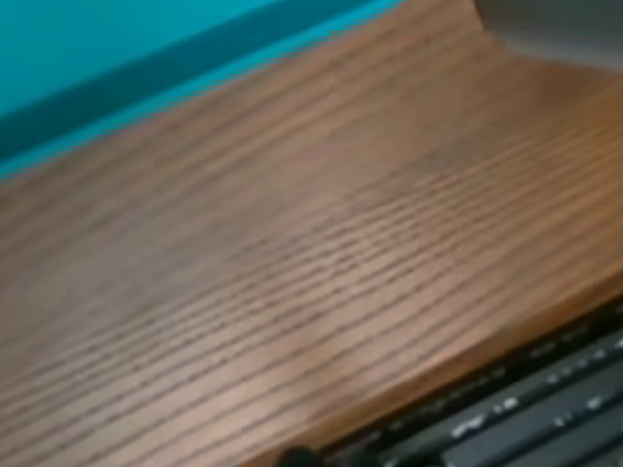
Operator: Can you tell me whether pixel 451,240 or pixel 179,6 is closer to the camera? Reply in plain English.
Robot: That's pixel 179,6.
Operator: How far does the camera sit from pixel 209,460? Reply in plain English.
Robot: Close to 34.0cm.
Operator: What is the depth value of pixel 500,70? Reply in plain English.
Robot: Roughly 31.9cm from the viewpoint.
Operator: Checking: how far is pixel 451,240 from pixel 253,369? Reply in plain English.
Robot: Close to 8.8cm.
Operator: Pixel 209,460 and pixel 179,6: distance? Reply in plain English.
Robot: My estimate is 16.7cm.
